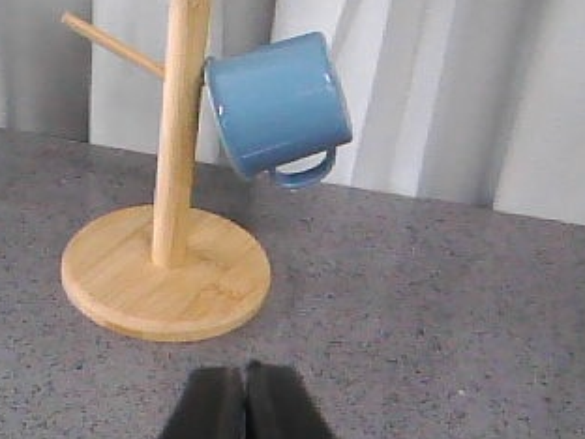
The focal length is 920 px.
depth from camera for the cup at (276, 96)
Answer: 49.1 centimeters
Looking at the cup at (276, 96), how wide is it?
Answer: 6.8 centimeters
